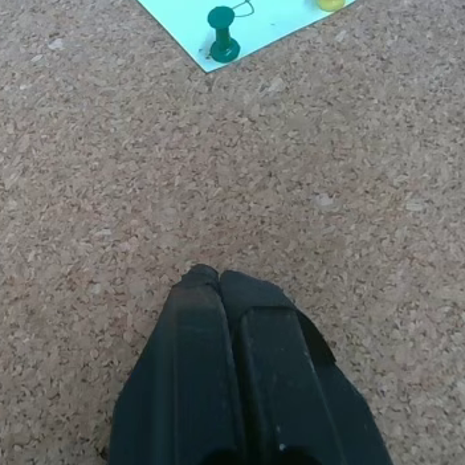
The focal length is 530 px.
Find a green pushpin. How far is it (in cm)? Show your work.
Pixel: (224, 49)
Opposite edges: (222, 7), (225, 62)
Apparent size = sqrt((225 - 222)^2 + (62 - 7)^2) = 55 px
True size: about 1.4 cm
Depth = focal length * true size / apparent size = 530 * 1.4 / 55 = 13.5 cm
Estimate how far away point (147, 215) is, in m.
0.117
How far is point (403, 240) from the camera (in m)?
0.110
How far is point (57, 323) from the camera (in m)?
0.106
